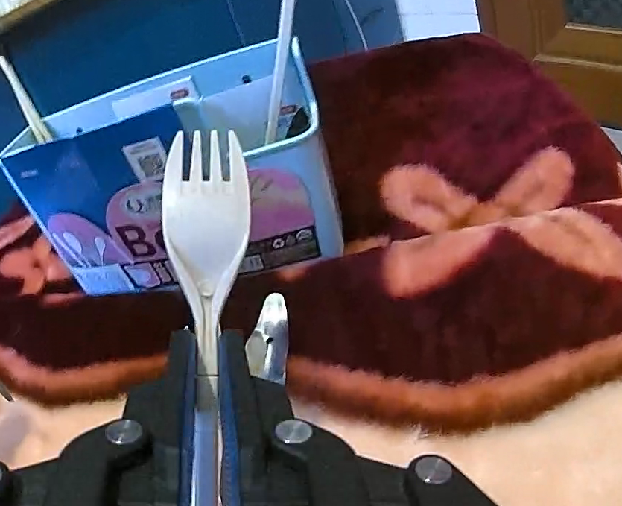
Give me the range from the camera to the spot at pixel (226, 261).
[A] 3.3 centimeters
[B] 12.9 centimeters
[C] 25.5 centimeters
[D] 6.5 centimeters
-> B
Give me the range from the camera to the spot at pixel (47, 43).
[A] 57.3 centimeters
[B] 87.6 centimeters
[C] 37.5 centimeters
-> A
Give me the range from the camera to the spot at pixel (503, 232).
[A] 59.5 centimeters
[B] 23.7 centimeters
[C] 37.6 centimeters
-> B
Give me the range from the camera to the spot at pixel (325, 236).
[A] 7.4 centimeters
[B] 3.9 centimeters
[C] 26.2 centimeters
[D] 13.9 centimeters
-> C
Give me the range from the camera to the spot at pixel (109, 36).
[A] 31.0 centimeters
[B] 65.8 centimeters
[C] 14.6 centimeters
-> B
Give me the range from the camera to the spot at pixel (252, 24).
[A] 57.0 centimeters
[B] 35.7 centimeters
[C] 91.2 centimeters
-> C
